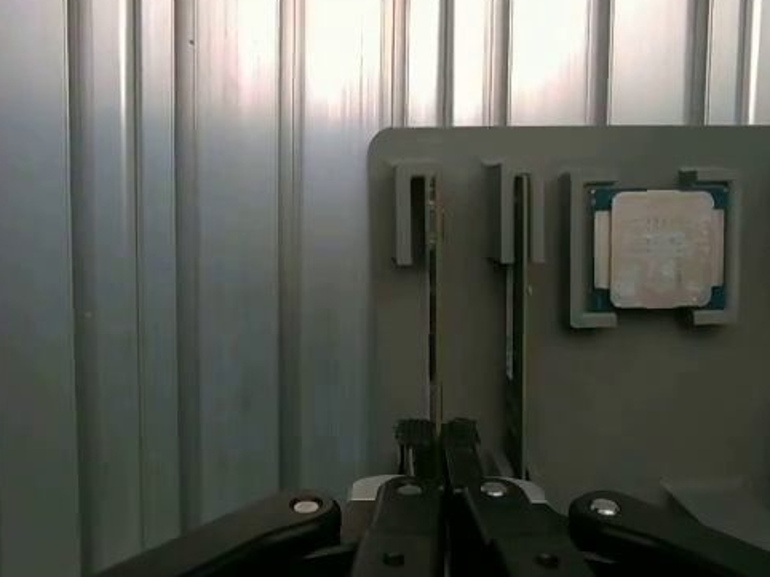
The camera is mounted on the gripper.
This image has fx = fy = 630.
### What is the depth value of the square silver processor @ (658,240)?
Along the camera's viewing axis, the square silver processor @ (658,240) is 23.0 centimeters out.

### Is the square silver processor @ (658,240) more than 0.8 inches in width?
Yep

